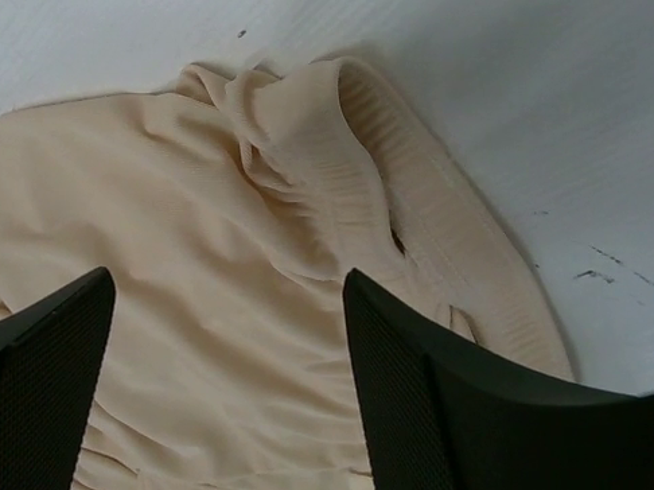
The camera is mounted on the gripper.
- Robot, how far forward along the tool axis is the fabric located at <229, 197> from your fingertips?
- 2.6 inches or so.
